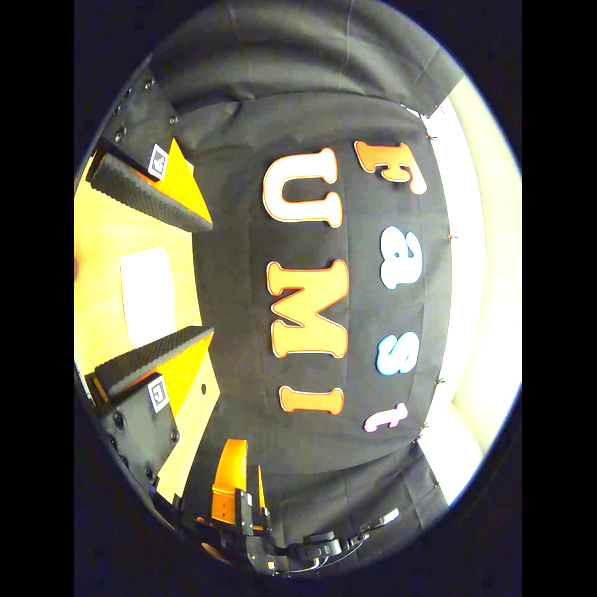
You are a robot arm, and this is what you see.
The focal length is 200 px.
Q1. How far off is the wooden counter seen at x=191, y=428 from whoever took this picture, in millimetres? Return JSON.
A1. {"answer_mm": 595}

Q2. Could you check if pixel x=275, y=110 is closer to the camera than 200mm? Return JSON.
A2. {"answer": false}

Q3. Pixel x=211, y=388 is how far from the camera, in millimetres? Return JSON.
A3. {"answer_mm": 845}

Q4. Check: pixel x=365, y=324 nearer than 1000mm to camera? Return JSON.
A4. {"answer": true}

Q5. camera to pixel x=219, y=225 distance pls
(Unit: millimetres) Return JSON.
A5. {"answer_mm": 673}

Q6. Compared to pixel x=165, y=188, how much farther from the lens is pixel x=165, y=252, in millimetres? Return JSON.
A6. {"answer_mm": 446}

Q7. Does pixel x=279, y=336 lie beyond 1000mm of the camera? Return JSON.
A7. {"answer": false}

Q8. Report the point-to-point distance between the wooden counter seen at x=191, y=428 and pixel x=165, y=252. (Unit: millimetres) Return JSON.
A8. {"answer_mm": 721}

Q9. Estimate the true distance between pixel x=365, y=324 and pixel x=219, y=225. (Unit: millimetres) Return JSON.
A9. {"answer_mm": 746}

